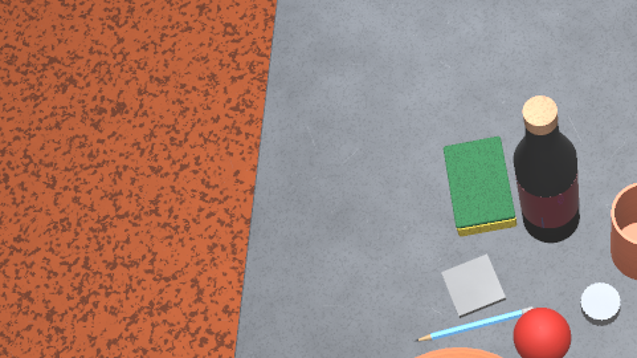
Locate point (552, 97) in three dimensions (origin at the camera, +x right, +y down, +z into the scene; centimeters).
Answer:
(26.0, -9.1, 118.7)

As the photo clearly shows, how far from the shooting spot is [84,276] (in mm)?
2120

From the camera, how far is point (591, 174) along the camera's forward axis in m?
1.137

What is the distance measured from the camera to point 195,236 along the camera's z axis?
6.893 feet

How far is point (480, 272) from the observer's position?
3.647 ft

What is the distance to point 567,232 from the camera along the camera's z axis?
110.0 centimetres

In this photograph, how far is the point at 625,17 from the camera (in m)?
1.209

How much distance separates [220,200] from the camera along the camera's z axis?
2122mm

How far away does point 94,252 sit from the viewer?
2137mm

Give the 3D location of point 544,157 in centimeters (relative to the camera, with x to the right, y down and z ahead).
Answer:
(20.5, -2.0, 96.7)

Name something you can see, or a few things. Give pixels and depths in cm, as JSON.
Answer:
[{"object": "sponge", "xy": [480, 186], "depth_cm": 113.0}, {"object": "bottle", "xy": [546, 174], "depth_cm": 98.2}, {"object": "ball", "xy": [542, 336], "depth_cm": 101.8}]
